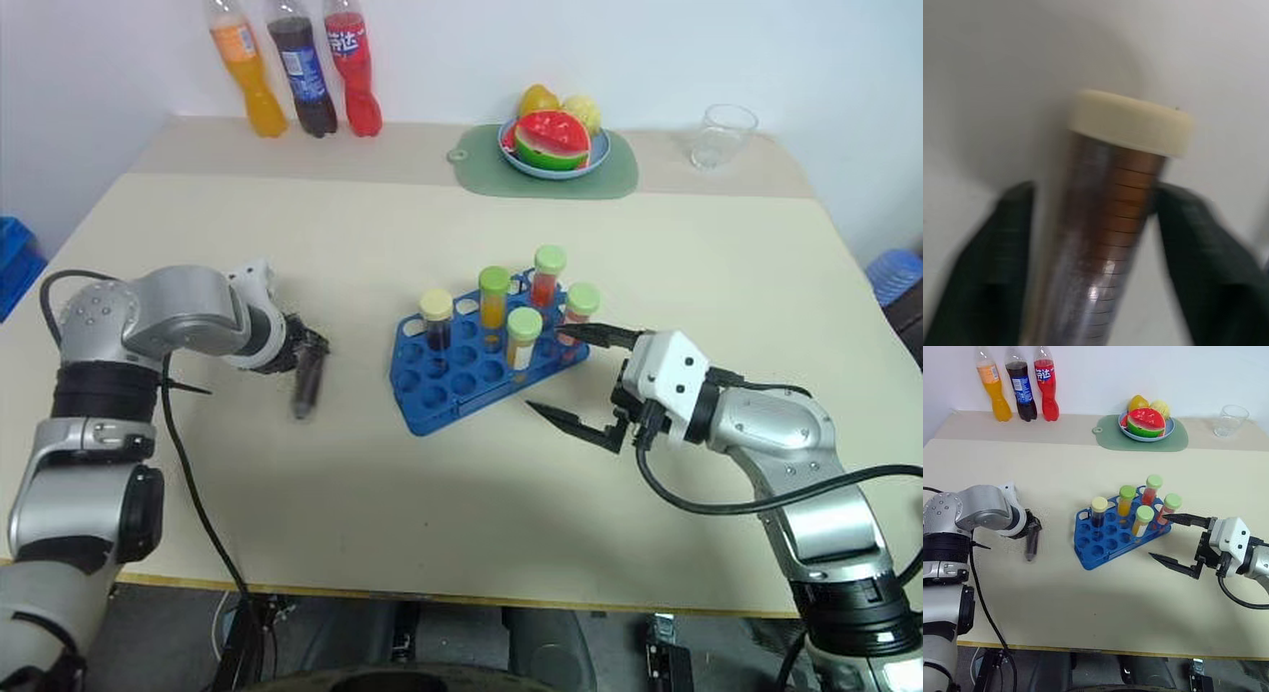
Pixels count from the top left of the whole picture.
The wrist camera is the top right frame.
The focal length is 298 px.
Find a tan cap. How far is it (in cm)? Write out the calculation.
Position in the image: (1132, 123)
Edges: (1125, 147), (1136, 99)
Apparent span = √((1136 - 1125)² + (147 - 99)²) = 49 px
Real span ≈ 1.3 cm
Distance from the camera = focal length · real span / apparent span = 298 · 1.3 / 49 = 7.9 cm
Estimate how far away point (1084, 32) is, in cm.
9.7
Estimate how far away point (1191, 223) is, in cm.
7.7
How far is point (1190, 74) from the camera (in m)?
0.110
